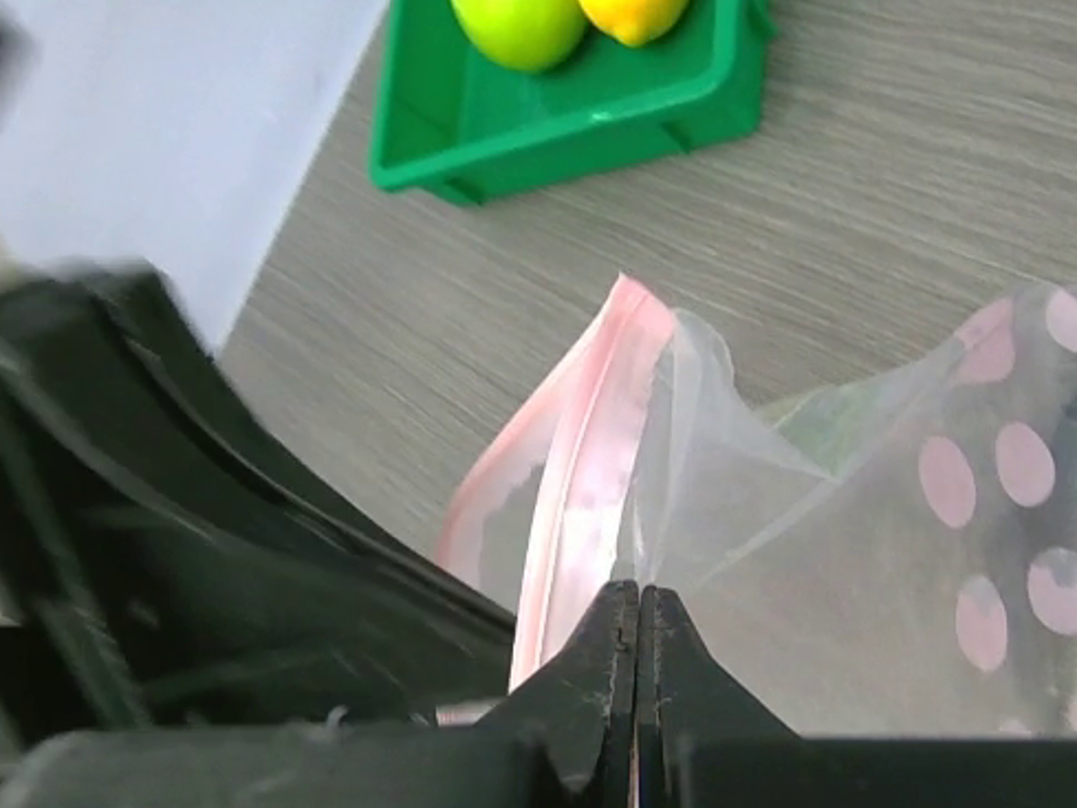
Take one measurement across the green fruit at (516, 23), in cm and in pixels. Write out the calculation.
Physical size ~ 7.1 cm
Opposite edges: (461, 23), (586, 23)
Apparent size = 586 - 461 = 125 px
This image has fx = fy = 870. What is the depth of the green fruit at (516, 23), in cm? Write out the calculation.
Distance from the camera = focal length * physical size / apparent size = 870 * 7.1 / 125 = 49.4 cm
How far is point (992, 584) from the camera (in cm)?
35.3
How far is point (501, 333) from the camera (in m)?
0.524
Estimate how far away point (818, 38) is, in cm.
44.2
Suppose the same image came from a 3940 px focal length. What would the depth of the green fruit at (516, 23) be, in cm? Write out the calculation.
Distance from the camera = focal length * physical size / apparent size = 3940 * 7.1 / 125 = 223.8 cm
